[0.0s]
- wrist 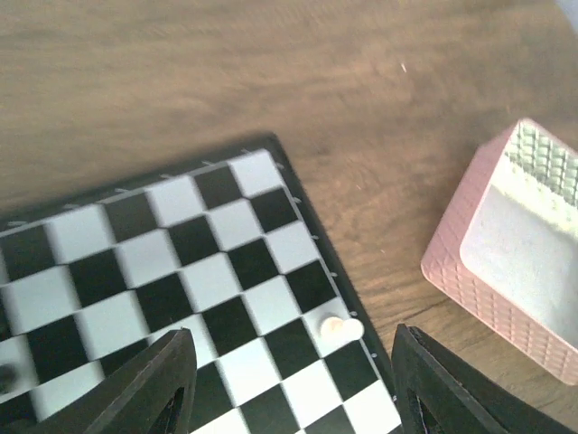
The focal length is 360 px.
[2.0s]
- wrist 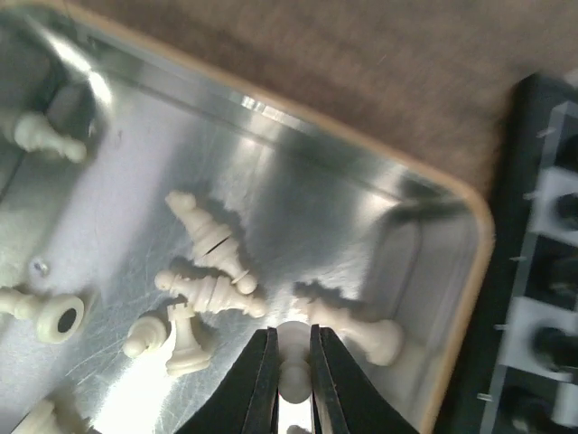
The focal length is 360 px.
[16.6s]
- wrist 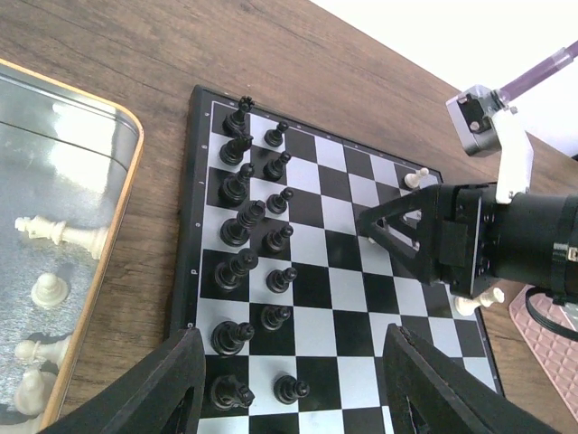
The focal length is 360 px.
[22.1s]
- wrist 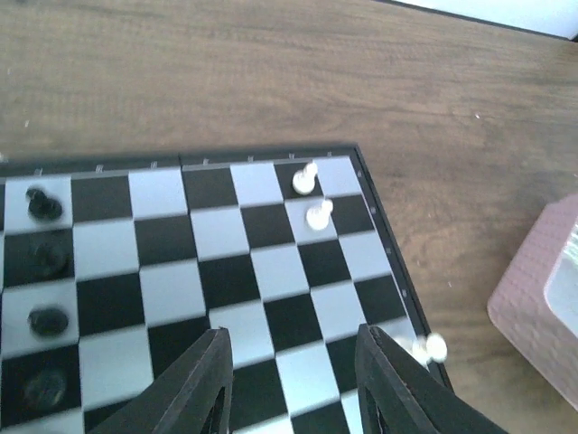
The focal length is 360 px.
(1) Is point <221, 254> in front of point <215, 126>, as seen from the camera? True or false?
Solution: True
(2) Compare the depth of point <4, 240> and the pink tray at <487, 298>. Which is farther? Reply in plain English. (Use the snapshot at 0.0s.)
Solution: Of point <4, 240> and the pink tray at <487, 298>, the one sitting further away is the pink tray at <487, 298>.
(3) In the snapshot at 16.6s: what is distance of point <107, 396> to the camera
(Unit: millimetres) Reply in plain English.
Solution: The estimated depth of point <107, 396> from the camera is 61 millimetres.
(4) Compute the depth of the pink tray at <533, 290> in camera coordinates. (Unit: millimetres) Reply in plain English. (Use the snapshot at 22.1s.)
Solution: The z-distance from the camera to the pink tray at <533, 290> is 246 millimetres.
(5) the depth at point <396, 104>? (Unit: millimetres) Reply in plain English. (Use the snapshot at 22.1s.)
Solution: Point <396, 104> sits 352 millimetres from the camera.
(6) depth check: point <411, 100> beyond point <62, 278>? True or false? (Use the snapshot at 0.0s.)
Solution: True
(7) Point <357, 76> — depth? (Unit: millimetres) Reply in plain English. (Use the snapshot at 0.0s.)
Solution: The camera is separated from point <357, 76> by 358 millimetres.
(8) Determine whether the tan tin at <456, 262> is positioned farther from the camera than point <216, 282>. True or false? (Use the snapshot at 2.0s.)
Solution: False
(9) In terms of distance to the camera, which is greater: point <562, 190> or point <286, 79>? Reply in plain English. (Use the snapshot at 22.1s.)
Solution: When point <562, 190> and point <286, 79> are compared by camera distance, the farther is point <562, 190>.
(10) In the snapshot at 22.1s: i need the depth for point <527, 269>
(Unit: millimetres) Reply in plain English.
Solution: The scene depth at point <527, 269> is 276 millimetres.
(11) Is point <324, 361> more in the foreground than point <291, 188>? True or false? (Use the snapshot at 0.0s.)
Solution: True
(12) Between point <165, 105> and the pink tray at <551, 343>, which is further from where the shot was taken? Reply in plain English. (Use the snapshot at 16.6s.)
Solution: Depth comparison of the pink tray at <551, 343> and point <165, 105>: the farther is the pink tray at <551, 343>.
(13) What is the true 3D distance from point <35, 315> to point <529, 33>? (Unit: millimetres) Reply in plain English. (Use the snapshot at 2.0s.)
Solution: The direct distance between point <35, 315> and point <529, 33> works out to 275 millimetres.
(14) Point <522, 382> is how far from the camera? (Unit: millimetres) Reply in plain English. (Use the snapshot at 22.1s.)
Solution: The range from the camera to point <522, 382> is 262 millimetres.
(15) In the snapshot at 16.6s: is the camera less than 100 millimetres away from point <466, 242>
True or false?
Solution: False
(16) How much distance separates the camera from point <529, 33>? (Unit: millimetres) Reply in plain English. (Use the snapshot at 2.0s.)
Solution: The distance from the camera to point <529, 33> is 191 millimetres.
